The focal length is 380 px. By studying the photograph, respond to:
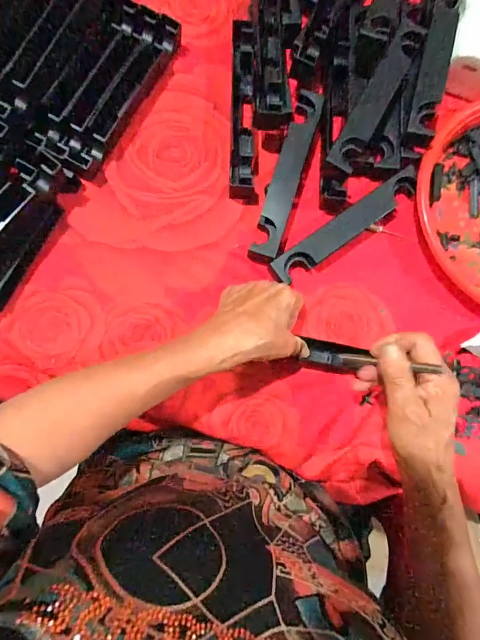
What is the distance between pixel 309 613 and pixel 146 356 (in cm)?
20.1

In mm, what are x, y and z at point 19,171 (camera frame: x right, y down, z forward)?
(-215, -144, 371)

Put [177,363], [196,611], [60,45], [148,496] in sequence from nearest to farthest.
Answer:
[196,611]
[148,496]
[177,363]
[60,45]

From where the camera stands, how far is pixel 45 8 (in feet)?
1.225

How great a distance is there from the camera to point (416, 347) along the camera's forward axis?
0.313 metres

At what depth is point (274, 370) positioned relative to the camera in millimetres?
398

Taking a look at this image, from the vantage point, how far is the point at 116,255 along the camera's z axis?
15.85 inches

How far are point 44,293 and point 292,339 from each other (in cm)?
25.5

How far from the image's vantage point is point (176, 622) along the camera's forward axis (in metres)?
0.179

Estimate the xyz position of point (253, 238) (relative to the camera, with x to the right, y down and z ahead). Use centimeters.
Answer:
(1.5, -8.9, 41.5)

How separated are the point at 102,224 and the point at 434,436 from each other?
1.203 ft

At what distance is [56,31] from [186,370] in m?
0.366

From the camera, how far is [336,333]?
0.407 meters

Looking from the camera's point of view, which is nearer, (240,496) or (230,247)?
(240,496)

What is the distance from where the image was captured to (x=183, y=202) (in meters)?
0.423

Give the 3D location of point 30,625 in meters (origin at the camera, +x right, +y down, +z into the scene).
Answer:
(-0.083, 0.122, 0.152)

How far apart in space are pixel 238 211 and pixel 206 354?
19.0 cm

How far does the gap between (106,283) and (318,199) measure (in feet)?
0.818

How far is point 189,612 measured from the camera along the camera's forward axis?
7.30 inches

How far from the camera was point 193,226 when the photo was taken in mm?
420

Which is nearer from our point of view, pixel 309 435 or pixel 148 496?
pixel 148 496

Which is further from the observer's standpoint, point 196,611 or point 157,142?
point 157,142

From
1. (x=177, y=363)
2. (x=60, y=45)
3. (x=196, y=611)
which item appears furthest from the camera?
(x=60, y=45)
